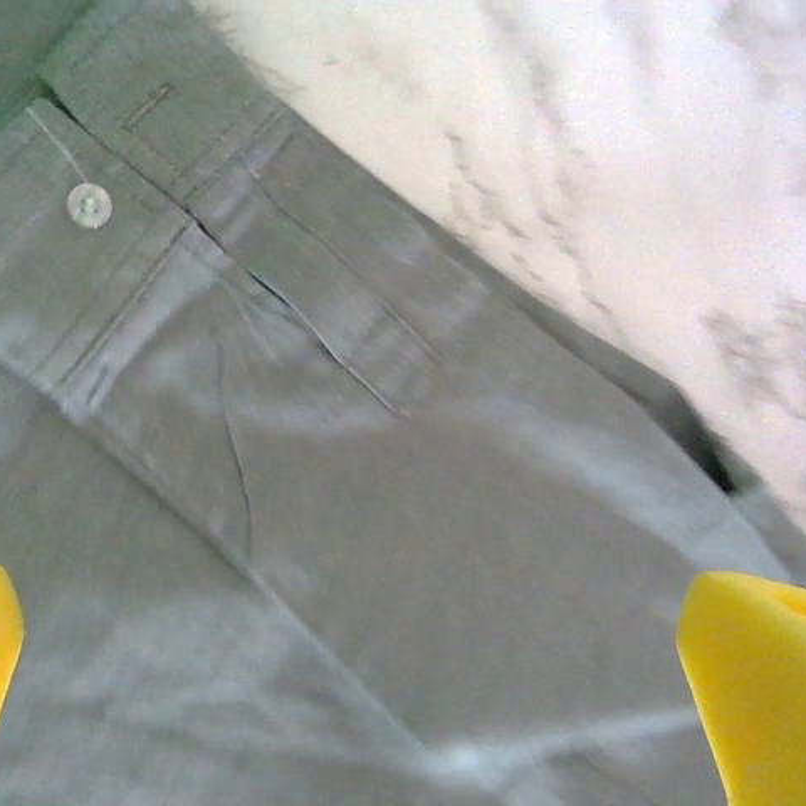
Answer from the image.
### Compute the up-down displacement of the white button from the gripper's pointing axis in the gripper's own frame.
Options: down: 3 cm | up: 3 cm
up: 3 cm

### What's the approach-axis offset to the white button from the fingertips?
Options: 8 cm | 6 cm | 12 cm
12 cm

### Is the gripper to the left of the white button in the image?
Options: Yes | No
No

